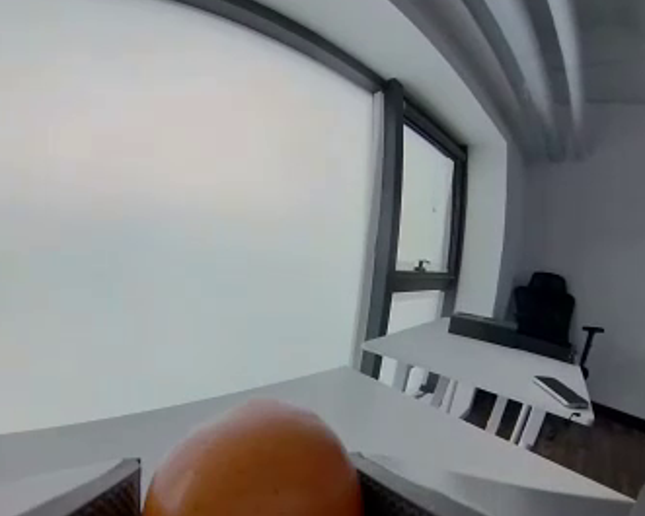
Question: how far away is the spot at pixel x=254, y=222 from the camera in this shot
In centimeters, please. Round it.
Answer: The camera is 91 centimeters from the spot at pixel x=254, y=222.

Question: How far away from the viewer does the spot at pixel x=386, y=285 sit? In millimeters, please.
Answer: Roughly 1336 millimeters.

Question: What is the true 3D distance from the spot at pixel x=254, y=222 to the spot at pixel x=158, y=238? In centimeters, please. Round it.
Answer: approx 31 centimeters

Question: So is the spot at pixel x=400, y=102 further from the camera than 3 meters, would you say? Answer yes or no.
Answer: No.

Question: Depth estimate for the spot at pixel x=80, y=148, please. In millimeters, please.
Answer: Approximately 528 millimeters.

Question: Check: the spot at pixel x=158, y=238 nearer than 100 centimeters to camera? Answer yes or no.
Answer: Yes.

